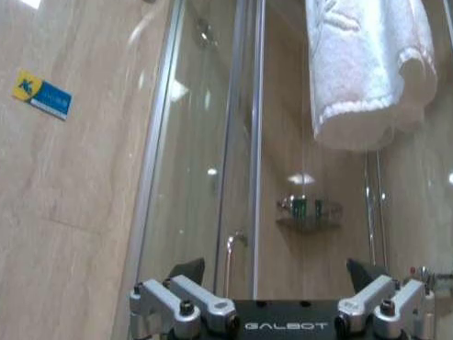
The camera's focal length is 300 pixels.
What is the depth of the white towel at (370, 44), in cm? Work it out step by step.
True size ≈ 20.1 cm
Endpoints: (310, 48), (431, 41)
Size in the image = sqrt((431 - 310)^2 + (48 - 41)^2) = 121 px
Distance = focal length * true size / size in the image = 300 * 20.1 / 121 = 49.8 cm
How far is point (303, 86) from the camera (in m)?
1.70
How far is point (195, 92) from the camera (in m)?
0.95
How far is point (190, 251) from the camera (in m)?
0.70
